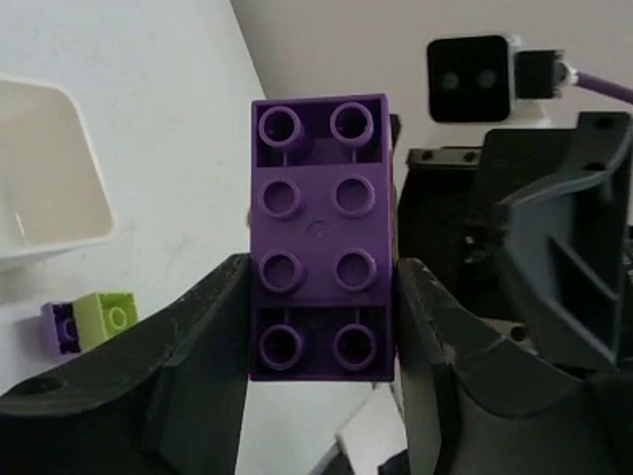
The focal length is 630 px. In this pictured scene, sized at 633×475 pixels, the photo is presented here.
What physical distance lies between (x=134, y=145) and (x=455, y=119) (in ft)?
1.01

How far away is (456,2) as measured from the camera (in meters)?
0.75

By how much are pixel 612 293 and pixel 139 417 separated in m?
0.18

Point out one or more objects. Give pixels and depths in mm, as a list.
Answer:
- purple brick (318, 235): 139 mm

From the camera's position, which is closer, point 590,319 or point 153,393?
point 153,393

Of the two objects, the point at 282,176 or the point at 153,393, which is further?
the point at 282,176

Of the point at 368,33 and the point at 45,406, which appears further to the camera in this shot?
the point at 368,33

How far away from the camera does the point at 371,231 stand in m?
0.14

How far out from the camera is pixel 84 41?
19.96 inches

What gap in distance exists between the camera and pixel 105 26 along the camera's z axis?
539 millimetres

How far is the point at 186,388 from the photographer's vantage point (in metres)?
0.09

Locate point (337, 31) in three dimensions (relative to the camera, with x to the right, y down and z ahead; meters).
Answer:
(0.027, -0.269, 0.807)

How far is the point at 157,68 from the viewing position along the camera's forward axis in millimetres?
591

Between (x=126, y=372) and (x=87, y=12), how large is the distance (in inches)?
20.27

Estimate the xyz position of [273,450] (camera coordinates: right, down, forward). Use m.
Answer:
(-0.036, 0.180, 0.549)

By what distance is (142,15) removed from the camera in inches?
23.64

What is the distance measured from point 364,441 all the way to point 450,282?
50.5cm

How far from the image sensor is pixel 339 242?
5.42 inches
